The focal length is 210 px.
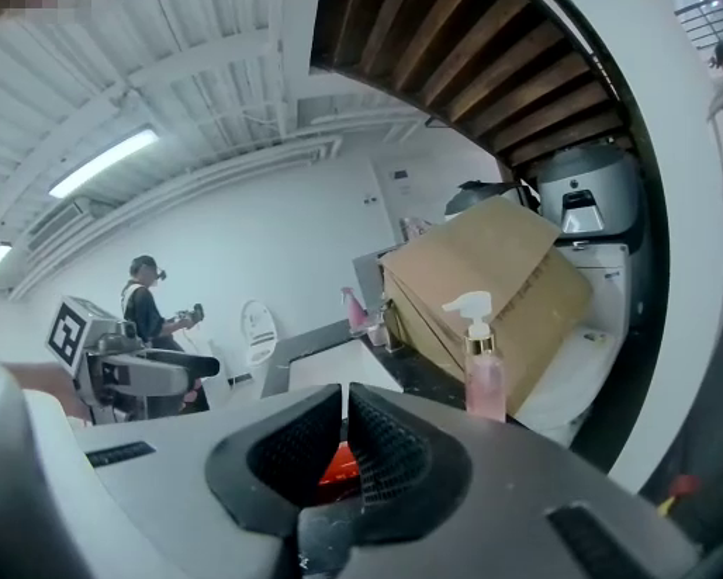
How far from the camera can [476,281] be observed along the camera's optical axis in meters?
0.426

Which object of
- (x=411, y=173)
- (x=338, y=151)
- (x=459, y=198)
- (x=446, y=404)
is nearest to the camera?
(x=446, y=404)

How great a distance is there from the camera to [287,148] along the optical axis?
1.961 m

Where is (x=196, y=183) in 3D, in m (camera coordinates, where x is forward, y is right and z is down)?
(1.785, -1.827, -1.165)

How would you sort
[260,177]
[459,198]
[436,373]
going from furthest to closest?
[260,177] → [459,198] → [436,373]

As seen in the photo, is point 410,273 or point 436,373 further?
point 436,373

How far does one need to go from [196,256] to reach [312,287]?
4.976ft

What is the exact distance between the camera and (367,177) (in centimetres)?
269.9

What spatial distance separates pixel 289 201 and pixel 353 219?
870mm

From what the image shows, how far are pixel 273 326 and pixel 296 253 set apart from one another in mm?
935

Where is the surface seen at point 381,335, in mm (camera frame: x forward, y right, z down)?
(745, 73, 163)

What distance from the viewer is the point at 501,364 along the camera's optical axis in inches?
8.96

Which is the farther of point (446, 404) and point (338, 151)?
point (338, 151)

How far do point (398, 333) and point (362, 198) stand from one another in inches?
96.13

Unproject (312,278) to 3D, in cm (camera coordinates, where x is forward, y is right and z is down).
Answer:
(259.8, -60.9, -13.0)

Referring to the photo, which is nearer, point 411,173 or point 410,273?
point 410,273

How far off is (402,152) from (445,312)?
3.259 metres

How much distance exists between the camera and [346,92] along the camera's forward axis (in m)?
1.509

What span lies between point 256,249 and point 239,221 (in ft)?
1.354

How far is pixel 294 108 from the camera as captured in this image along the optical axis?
4.896ft

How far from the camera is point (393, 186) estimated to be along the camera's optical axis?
2832mm

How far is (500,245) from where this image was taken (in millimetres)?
485

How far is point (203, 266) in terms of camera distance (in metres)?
2.159
